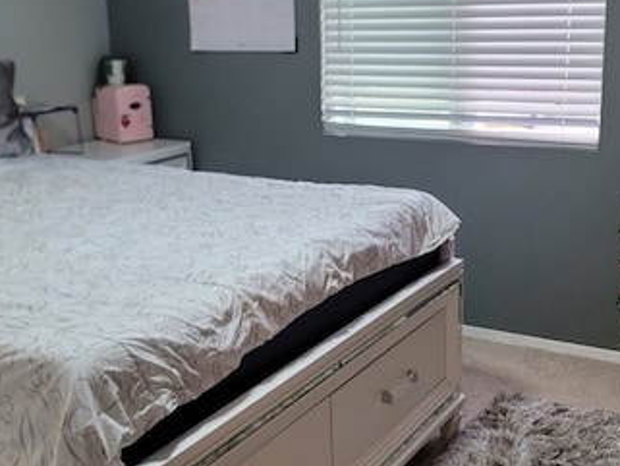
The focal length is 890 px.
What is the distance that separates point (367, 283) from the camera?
2.27 m

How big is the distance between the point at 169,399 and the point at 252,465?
32 cm

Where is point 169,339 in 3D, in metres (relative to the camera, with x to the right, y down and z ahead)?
(-0.25, 0.19, 1.62)

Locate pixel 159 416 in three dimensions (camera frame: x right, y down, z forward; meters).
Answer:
(-0.26, 0.32, 1.55)

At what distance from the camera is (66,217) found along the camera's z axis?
249cm

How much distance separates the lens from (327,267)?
207 centimetres

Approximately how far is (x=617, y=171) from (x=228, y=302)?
6.06 feet

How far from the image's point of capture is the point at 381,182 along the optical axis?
3641 millimetres

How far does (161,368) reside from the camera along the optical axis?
157 cm

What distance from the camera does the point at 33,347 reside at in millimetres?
1535

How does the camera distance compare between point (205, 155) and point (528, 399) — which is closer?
point (528, 399)

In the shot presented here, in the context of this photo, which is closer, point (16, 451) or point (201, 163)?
point (16, 451)

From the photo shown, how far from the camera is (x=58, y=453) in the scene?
4.68ft

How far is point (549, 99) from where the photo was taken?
320cm

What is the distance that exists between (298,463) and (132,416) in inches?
22.5

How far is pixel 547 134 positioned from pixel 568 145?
0.10m

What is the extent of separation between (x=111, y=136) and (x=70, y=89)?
10.8 inches

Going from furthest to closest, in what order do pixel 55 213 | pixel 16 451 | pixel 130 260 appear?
pixel 55 213, pixel 130 260, pixel 16 451

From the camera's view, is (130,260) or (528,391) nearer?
(130,260)

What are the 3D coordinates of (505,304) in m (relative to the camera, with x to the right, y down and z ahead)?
(0.76, 0.28, 3.46)

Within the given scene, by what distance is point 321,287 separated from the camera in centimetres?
204

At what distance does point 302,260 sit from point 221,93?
6.83ft

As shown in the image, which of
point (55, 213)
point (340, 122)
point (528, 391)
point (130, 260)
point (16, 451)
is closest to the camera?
point (16, 451)
